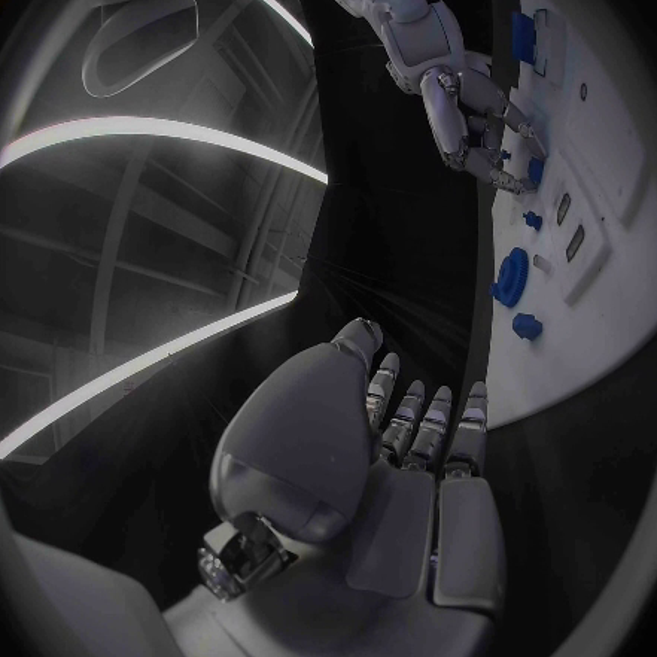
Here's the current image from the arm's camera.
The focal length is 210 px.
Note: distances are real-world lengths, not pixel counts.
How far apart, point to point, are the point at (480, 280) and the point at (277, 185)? 3.03 metres
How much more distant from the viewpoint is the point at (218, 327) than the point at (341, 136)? 0.51 metres
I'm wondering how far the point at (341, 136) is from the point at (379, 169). 0.33 metres
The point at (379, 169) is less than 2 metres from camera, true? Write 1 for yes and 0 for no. 1
